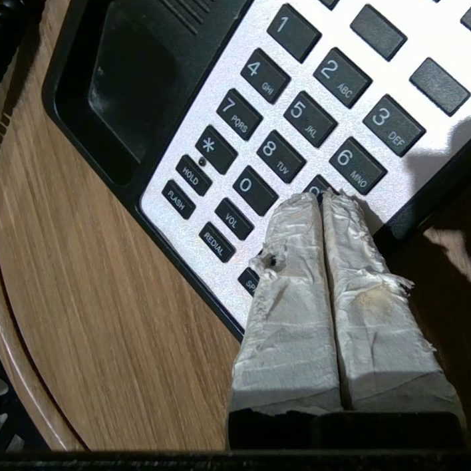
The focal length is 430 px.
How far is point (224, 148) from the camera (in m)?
0.136
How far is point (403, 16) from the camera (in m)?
0.103
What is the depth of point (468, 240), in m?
0.146
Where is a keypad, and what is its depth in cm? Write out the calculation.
Pixel: (308, 117)
Edge pixels: (291, 101), (327, 136)
Size in the image = sqrt((327 - 291)^2 + (136 - 101)^2) = 50 px
Actual size: about 1.4 cm
Depth = focal length * actual size / size in the image = 430 * 1.4 / 50 = 12.0 cm
